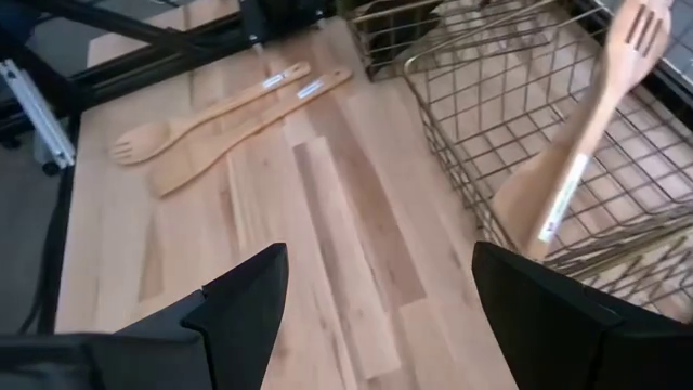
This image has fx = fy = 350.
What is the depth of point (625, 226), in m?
0.327
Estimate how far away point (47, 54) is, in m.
0.505
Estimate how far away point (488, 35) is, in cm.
47.1
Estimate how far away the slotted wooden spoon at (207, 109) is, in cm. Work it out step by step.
True size ≈ 30.4 cm
Endpoints: (112, 157), (304, 61)
Apparent size = sqrt((304 - 112)^2 + (157 - 61)^2) = 215 px
Distance = focal length * true size / apparent size = 350 * 30.4 / 215 = 49.5 cm
